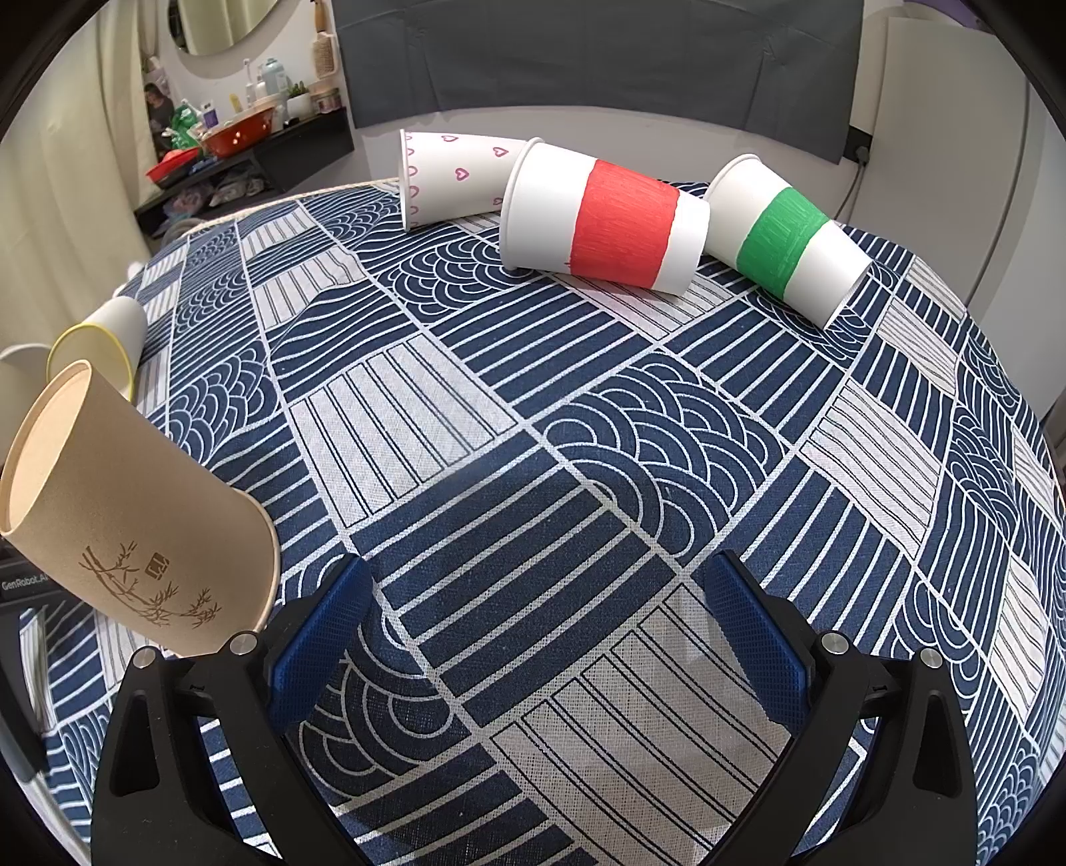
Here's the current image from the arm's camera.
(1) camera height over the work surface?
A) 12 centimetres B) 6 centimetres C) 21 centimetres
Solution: A
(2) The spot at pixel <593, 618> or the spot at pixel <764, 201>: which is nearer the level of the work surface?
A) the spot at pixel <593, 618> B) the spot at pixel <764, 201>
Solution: A
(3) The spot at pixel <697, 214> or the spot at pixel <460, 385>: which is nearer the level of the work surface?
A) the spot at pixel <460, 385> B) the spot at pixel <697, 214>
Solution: A
